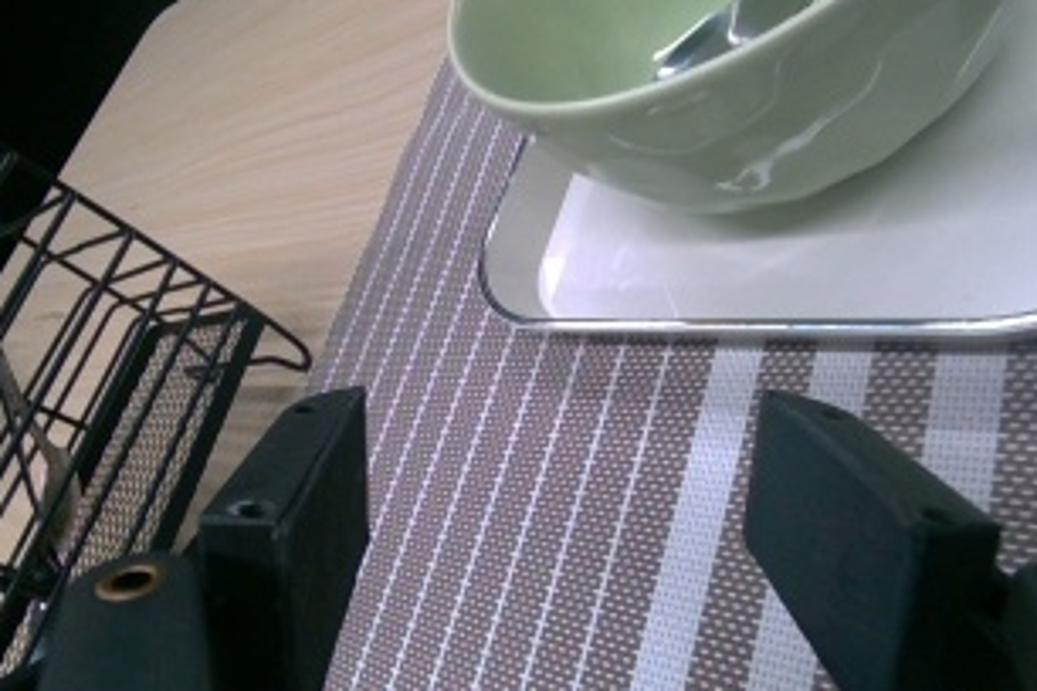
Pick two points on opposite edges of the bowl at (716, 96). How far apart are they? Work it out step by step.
True size ~ 9.2 cm
Edge pixels: (476, 96), (957, 96)
Apparent size = 957 - 476 = 481 px
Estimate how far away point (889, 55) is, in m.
0.119
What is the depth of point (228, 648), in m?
0.071
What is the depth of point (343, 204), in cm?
30.9
